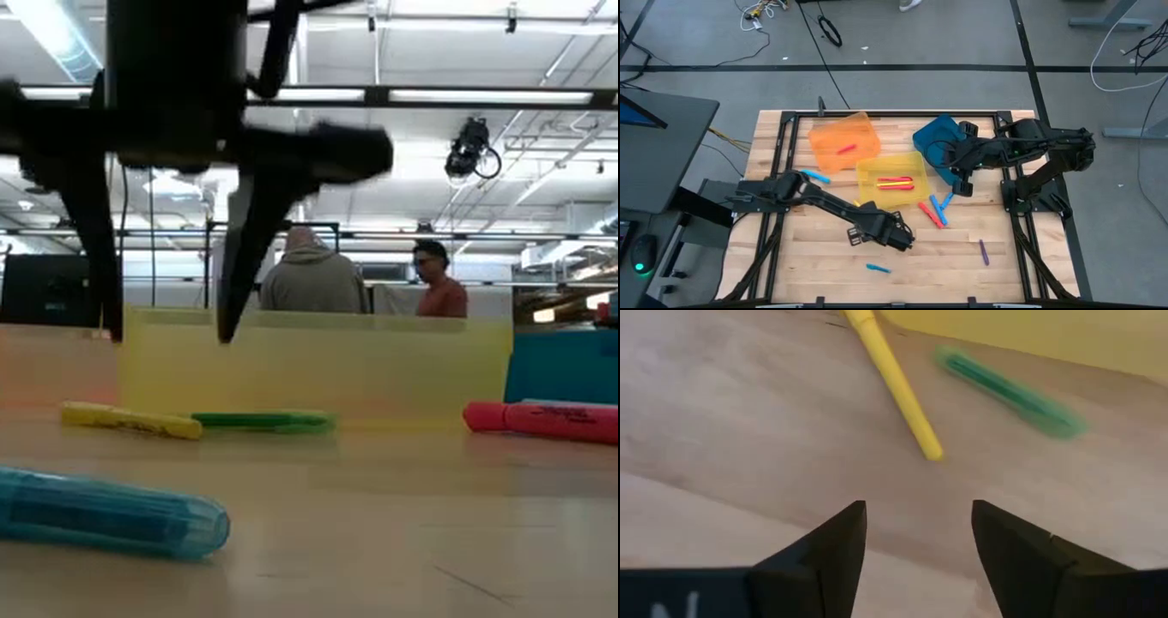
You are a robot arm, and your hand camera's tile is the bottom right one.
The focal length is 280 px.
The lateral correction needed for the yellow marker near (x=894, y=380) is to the left.
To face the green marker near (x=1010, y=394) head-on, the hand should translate 0.05 m right and 0.04 m up.
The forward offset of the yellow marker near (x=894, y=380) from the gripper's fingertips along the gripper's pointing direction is 0.05 m.
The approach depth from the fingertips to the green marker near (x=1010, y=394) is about 0.06 m.
